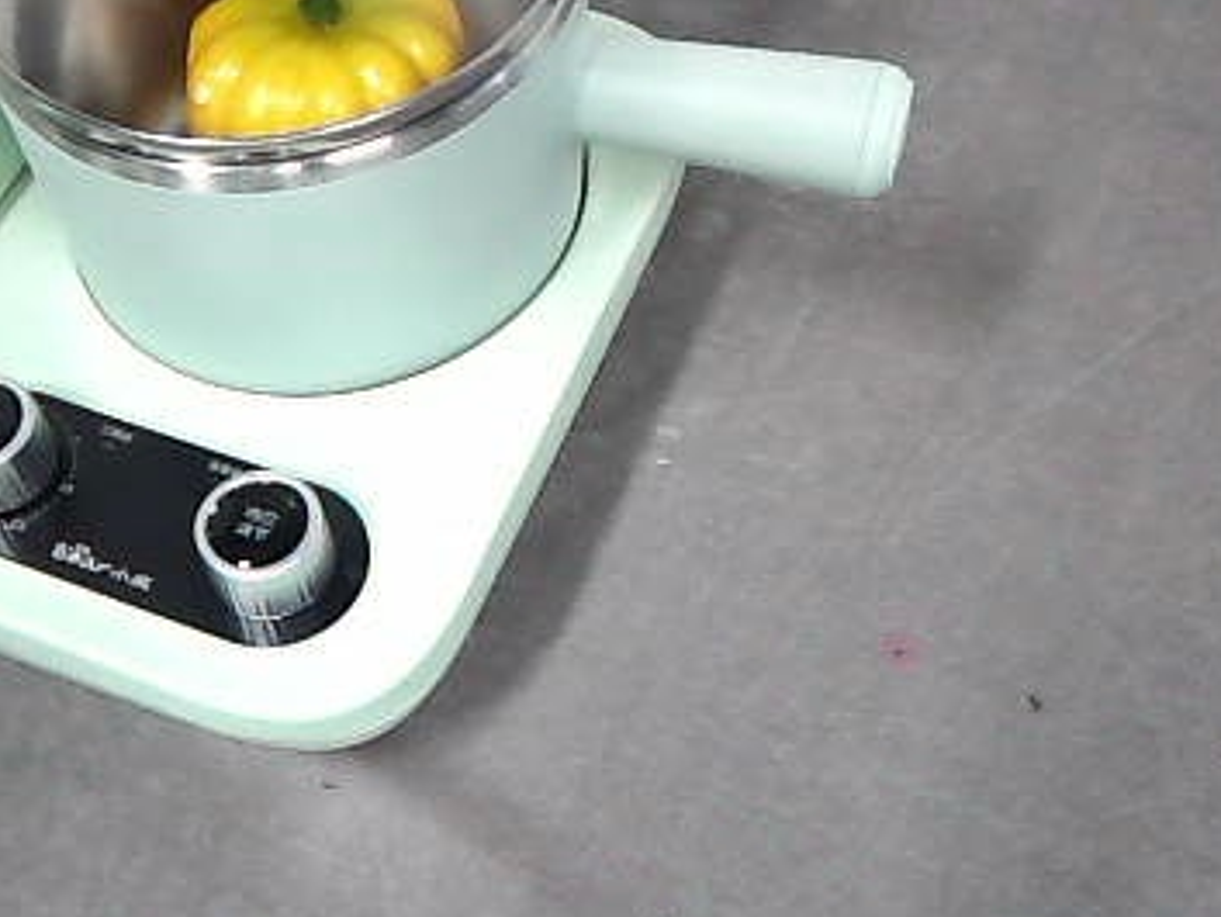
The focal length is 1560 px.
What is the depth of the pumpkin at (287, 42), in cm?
42.7
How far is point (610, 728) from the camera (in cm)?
43.3
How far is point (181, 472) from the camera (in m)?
0.422
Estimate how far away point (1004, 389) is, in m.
0.471
